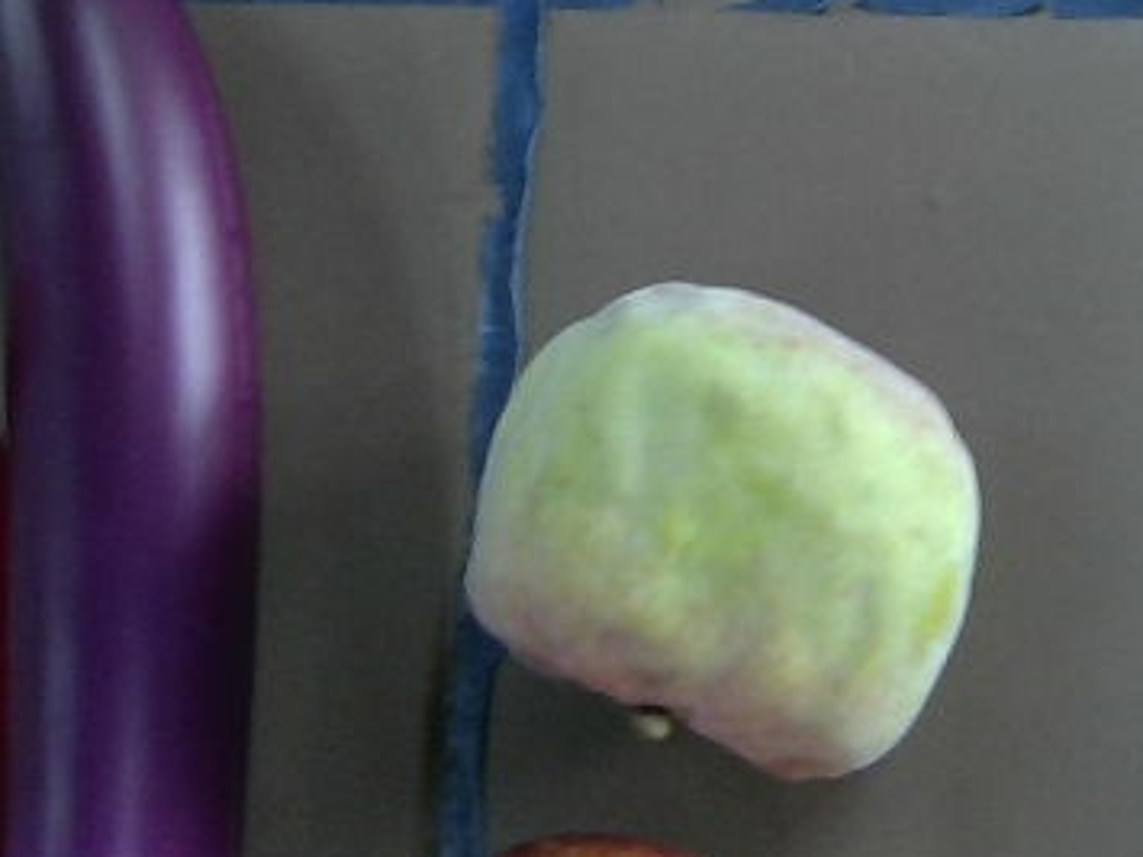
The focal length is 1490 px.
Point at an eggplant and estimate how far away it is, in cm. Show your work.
Pixel: (94, 104)
Endpoints: (11, 442), (258, 432)
Span in pixels = √((258 - 11)² + (442 - 432)²) = 247 px
Actual span ≈ 4.0 cm
Distance from the camera = focal length · actual span / span in pixels = 1490 · 4.0 / 247 = 24.1 cm
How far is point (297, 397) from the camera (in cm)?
28.3
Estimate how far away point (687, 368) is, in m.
0.213
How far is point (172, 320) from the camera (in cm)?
25.2
